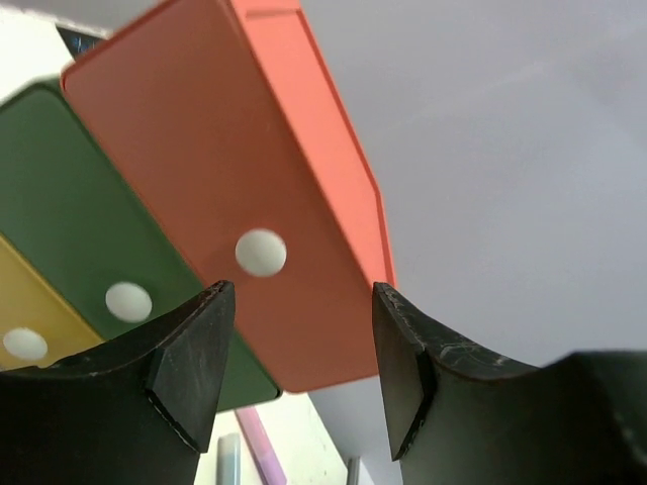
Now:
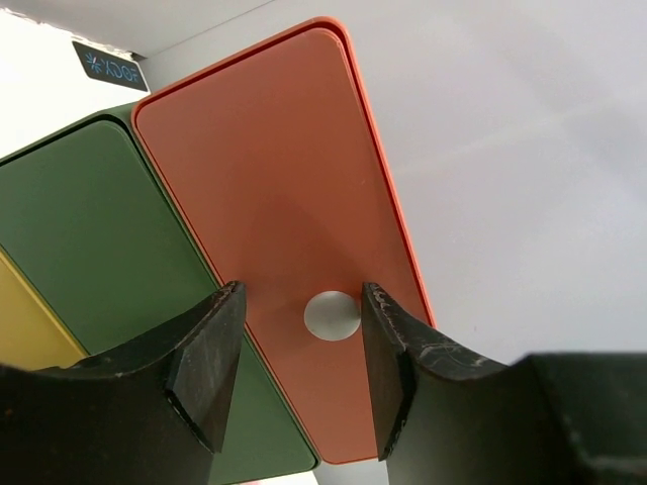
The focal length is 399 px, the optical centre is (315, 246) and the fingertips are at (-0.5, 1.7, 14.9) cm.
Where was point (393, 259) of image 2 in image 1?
[308, 197]
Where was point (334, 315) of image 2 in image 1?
[260, 252]
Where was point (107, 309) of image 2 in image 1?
[77, 262]
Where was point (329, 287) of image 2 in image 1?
[254, 226]
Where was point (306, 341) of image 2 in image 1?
[242, 278]
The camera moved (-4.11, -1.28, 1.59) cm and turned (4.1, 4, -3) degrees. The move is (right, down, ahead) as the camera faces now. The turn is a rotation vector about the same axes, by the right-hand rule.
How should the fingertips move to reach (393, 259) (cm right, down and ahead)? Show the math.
Match in image 1: (308, 197)
Lens distortion: small
Without the rotation = (308, 197) rotated by (-4.1, -4, 3) degrees = (282, 225)
Parallax in x = 282 − 393 = -111 px
Pixels from centre = 282 − 315 = -33 px
Depth = (focal length × move right − pixels from centre × move ahead) ÷ parallax = (399 × (-4.11) − (-33) × 1.59) ÷ (-111) = (-1639.89 − (-52.47)) ÷ (-111) = -1587.42 ÷ (-111) = 14.3 cm
Right of the camera = (x − centre x) × depth ÷ focal length = (393 − 315) × 14.3 ÷ 399 = 2.8 cm
Down from the camera = (y − centre y) × depth ÷ focal length = (259 − 246) × 14.3 ÷ 399 = 0.5 cm
From the fingertips = (right, down, depth) − fingertips = (2.8, 0.5, 14.3) − (-0.5, 1.7, 14.9) = (3.3, -1.2, -0.6) cm
Would the fingertips close on that exact spot? maybe
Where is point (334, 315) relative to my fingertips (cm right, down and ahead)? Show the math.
Match in image 1: (260, 252)
Lens distortion: small
Without the rotation = (260, 252) rotated by (-4.1, -4, 3) degrees = (230, 277)
Parallax in x = 230 − 334 = -104 px
Pixels from centre = 230 − 315 = -85 px
Depth = (focal length × move right − pixels from centre × move ahead) ÷ parallax = (399 × (-4.11) − (-85) × 1.59) ÷ (-104) = (-1639.89 − (-135.15)) ÷ (-104) = -1504.74 ÷ (-104) = 14.5 cm
Right of the camera = (x − centre x) × depth ÷ focal length = (334 − 315) × 14.5 ÷ 399 = 0.7 cm
Down from the camera = (y − centre y) × depth ÷ focal length = (315 − 246) × 14.5 ÷ 399 = 2.5 cm
From the fingertips = (right, down, depth) − fingertips = (0.7, 2.5, 14.5) − (-0.5, 1.7, 14.9) = (1.2, 0.8, -0.4) cm
Would the fingertips close on that exact spot? yes
